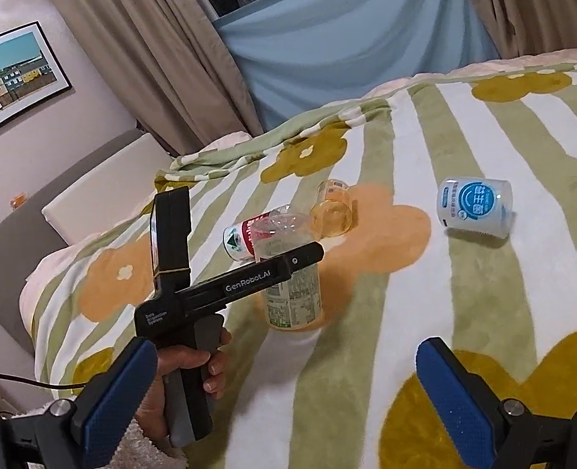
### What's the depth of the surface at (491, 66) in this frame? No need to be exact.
~67 cm.

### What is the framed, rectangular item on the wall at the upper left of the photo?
A framed picture.

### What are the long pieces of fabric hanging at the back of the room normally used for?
They are normally used to cover a window, blocking light and providing privacy.

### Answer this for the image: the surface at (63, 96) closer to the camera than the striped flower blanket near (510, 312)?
No.

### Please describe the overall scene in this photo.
The photo shows a bedroom in which several cylindrical containers rest on a bed covered with a striped, floral-patterned cover. A hand grips a black device in the foreground, and dark blue gripper fingers are visible at the lower edges. Curtains hang in the background, and a framed picture is mounted on the wall.

